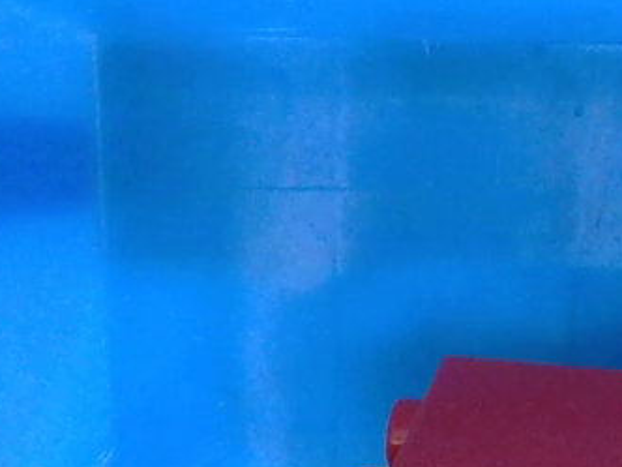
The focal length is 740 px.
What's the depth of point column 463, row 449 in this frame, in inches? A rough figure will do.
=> Approx. 3 in
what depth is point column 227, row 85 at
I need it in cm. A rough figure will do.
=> Approx. 13 cm
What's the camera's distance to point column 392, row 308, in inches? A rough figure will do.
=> Approx. 5 in
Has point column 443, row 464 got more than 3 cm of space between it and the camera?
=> Yes
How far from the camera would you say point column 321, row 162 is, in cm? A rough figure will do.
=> Approx. 13 cm
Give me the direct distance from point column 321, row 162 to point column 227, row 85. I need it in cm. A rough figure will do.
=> Approx. 2 cm
